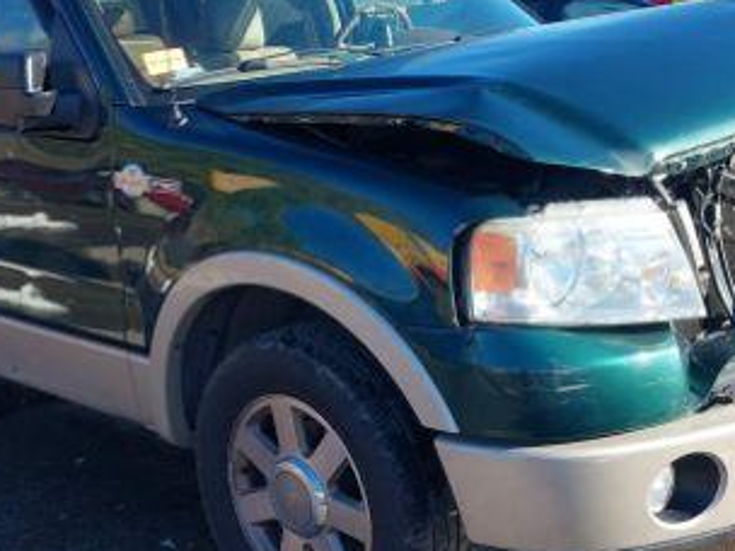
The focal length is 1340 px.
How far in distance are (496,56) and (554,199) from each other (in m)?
0.48

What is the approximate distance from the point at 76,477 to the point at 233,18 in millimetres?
1793

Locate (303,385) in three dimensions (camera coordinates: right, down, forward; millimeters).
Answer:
(-152, 261, 3193)

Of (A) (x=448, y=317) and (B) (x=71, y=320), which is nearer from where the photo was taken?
(A) (x=448, y=317)

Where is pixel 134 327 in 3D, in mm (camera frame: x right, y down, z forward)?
(-653, 145, 3754)

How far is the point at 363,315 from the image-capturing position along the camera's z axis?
3.03m

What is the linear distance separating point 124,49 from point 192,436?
112 centimetres

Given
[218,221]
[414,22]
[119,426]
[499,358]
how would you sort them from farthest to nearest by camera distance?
[119,426], [414,22], [218,221], [499,358]

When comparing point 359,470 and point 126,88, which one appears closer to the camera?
point 359,470

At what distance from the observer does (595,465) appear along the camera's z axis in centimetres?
281

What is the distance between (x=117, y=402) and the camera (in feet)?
12.9

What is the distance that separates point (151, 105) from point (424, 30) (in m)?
1.09

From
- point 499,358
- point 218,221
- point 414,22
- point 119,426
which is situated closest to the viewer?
point 499,358

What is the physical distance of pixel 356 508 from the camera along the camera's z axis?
3.22m

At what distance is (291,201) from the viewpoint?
3202 millimetres

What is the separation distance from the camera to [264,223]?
10.7 feet

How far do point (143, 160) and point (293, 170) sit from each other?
1.91ft

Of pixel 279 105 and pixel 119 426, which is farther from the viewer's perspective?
pixel 119 426

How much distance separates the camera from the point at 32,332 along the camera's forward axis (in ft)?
13.6

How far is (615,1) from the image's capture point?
942 cm

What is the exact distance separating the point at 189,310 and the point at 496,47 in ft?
3.46

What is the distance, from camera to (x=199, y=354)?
3.71 meters

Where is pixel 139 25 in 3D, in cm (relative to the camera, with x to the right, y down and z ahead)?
(-67, -74, 396)
